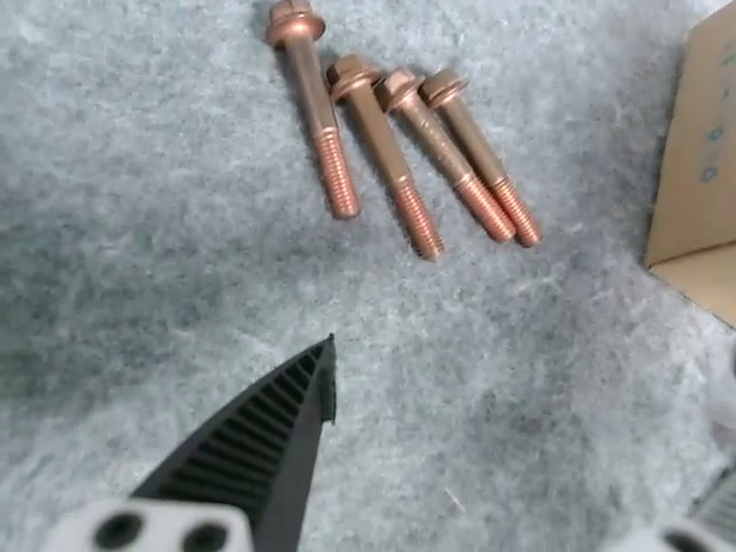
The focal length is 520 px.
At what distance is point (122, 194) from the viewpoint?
15.3 cm

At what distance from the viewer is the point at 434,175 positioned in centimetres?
19.9

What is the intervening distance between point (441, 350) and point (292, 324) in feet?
0.17

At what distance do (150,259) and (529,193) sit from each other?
0.15 meters

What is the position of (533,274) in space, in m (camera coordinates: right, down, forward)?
(0.065, 0.000, 0.206)

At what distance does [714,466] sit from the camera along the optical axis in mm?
218

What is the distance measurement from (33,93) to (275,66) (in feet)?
0.25

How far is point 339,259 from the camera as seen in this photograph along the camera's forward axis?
0.573ft

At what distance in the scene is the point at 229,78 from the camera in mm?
176

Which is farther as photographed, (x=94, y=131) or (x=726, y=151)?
(x=726, y=151)

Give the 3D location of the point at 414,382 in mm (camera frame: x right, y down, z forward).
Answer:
(16, 36, 174)

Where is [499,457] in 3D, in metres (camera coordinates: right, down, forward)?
(0.045, 0.063, 0.179)

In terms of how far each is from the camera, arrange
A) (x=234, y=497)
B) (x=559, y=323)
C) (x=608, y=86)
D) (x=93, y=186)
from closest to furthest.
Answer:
(x=234, y=497) < (x=93, y=186) < (x=559, y=323) < (x=608, y=86)

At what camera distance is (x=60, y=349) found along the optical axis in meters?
0.14

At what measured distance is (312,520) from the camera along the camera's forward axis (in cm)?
15.1

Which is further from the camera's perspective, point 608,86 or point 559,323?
point 608,86

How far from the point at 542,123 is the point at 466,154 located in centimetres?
5.2

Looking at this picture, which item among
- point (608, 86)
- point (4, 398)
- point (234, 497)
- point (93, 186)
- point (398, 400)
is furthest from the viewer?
point (608, 86)

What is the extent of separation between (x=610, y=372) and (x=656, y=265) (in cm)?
5.3

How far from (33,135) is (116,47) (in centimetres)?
3.9

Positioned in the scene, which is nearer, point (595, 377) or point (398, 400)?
point (398, 400)

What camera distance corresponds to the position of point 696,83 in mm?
256

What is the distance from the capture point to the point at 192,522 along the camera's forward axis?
7.2cm
